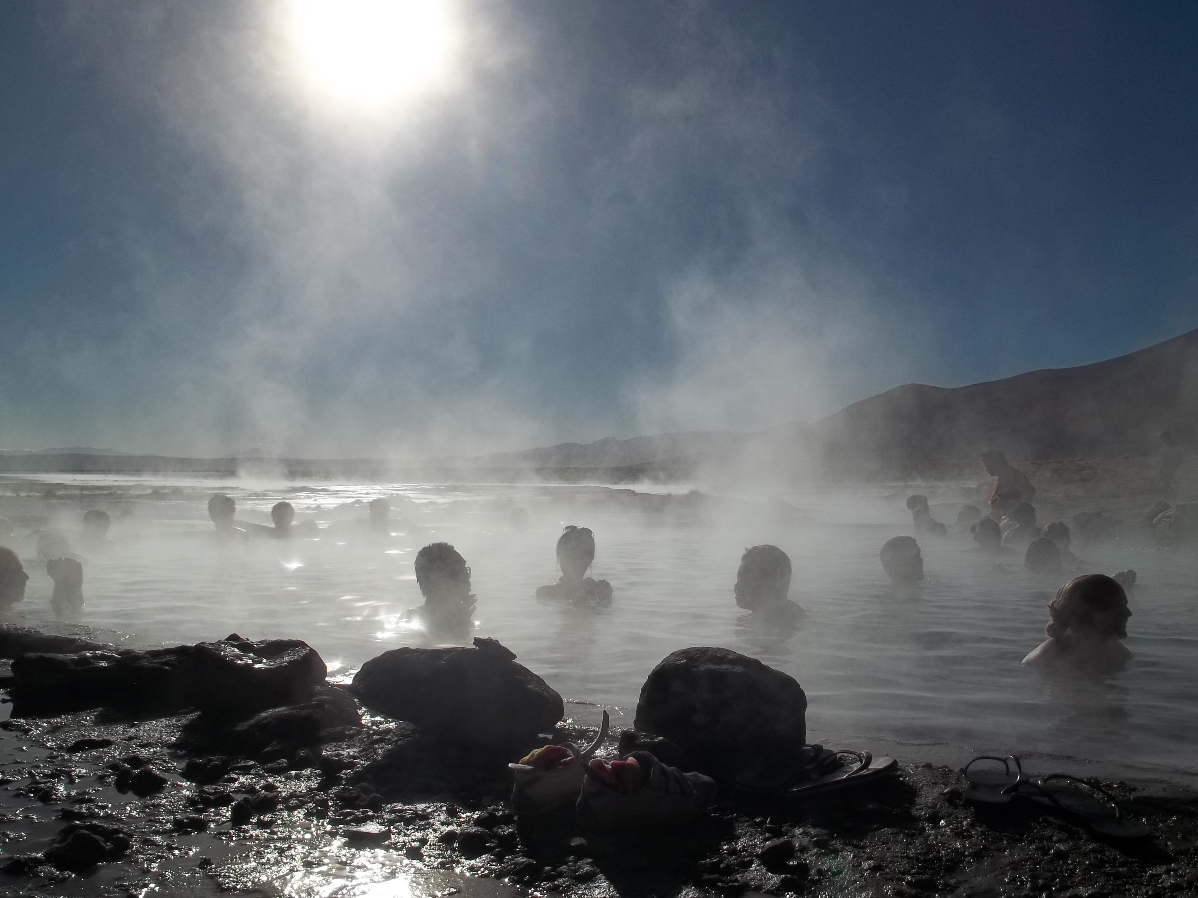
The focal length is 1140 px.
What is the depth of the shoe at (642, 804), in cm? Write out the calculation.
Opposite edges: (577, 800), (717, 787)
Actual size across the line of sight: about 25.1 cm
Size in pixels = sqrt((717 - 577)^2 + (800 - 787)^2) = 141 px
Distance from the camera = focal length * actual size / size in pixels = 1140 * 25.1 / 141 = 202.9 cm
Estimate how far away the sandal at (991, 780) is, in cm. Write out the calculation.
Opposite edges: (964, 777), (1022, 777)
Actual size across the line of sight: about 10.8 cm
Size in pixels = 1022 - 964 = 58 px
Distance from the camera = focal length * actual size / size in pixels = 1140 * 10.8 / 58 = 212.3 cm
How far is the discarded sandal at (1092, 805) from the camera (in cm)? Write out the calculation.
Opposite edges: (1037, 777), (1144, 837)
Actual size across the line of sight: about 21.3 cm
Size in pixels = sqrt((1144 - 1037)^2 + (837 - 777)^2) = 123 px
Distance from the camera = focal length * actual size / size in pixels = 1140 * 21.3 / 123 = 197.4 cm
